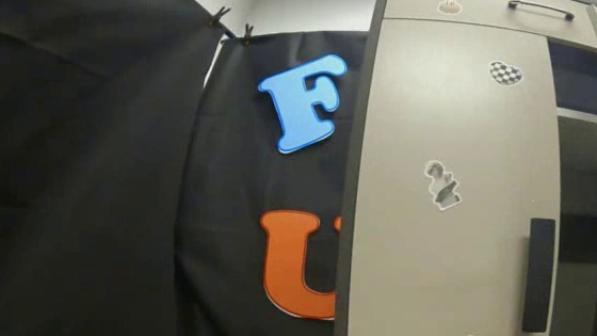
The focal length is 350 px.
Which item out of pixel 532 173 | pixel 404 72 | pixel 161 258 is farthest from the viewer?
pixel 161 258

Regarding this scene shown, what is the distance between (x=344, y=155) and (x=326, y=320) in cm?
47.4

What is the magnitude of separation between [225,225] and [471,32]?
28.31 inches

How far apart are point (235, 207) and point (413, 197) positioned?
59.5 centimetres

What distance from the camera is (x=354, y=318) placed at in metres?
0.342

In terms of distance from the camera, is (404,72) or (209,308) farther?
(209,308)

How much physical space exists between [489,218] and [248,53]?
0.987 metres

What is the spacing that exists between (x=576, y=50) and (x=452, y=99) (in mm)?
263

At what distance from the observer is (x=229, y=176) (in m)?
0.907

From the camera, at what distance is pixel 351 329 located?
33.9 cm

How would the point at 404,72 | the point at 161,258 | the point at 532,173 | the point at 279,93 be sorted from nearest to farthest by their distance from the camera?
1. the point at 532,173
2. the point at 404,72
3. the point at 161,258
4. the point at 279,93

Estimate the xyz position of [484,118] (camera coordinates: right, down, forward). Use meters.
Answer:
(0.217, -0.078, 0.369)

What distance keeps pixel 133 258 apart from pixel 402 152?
2.036ft

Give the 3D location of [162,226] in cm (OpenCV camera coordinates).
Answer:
(-33.7, 13.4, 77.7)

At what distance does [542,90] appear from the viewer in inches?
14.18

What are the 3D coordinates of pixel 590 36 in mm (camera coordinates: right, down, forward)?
(417, -286, 368)

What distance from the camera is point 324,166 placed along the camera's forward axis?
35.03 inches

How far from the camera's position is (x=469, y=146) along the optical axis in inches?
14.31

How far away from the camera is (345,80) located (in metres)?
0.976

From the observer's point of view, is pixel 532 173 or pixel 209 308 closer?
pixel 532 173

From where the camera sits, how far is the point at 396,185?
374mm

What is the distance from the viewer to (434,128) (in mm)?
383

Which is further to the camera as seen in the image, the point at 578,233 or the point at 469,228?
the point at 578,233
